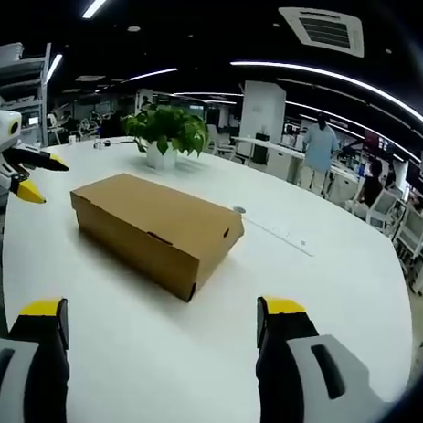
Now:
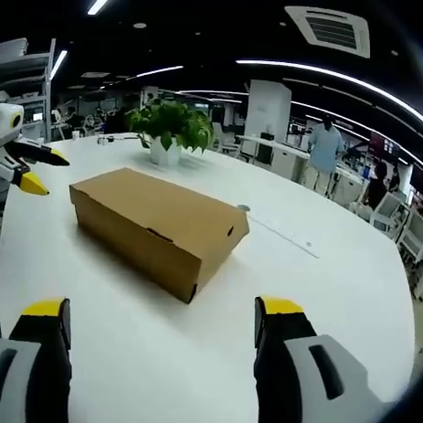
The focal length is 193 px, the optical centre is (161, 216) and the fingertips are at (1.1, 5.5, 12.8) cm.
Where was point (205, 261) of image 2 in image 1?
[202, 261]
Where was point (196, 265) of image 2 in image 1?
[195, 265]
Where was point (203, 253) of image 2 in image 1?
[200, 254]
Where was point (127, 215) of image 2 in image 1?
[127, 219]
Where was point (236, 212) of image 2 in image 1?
[231, 214]
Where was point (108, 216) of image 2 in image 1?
[108, 221]
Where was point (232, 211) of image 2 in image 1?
[228, 213]
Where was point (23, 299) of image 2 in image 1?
[23, 301]
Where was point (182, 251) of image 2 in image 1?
[181, 253]
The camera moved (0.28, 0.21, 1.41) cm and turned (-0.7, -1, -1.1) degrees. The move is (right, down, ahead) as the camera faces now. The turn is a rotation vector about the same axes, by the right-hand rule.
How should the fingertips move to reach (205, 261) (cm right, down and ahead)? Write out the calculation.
Match in image 1: (202, 261)
Lens distortion: small
Without the rotation = (202, 261) rotated by (0.7, 1, 1.1) degrees = (205, 259)
Parallax in y = 259 - 261 = -2 px, too small to triangulate
Depth by eye ≈ 20.3 cm
Right of the camera ≈ 4.7 cm
Down from the camera ≈ 4.9 cm
From the fingertips = (right, down, depth) - fingertips = (4.7, 4.9, 20.3) - (1.1, 5.5, 12.8) = (3.6, -0.6, 7.5) cm
If I closed now, would that point be between the fingertips? no
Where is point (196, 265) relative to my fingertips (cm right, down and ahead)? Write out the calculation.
Match in image 1: (195, 265)
Lens distortion: small
Without the rotation = (195, 265) rotated by (0.7, 1, 1.1) degrees = (197, 263)
Parallax in y = 263 - 265 = -2 px, too small to triangulate
Depth by eye ≈ 20.4 cm
Right of the camera ≈ 3.8 cm
Down from the camera ≈ 5.4 cm
From the fingertips = (right, down, depth) - fingertips = (3.8, 5.4, 20.4) - (1.1, 5.5, 12.8) = (2.7, -0.1, 7.6) cm
If I closed now, would that point be between the fingertips? no
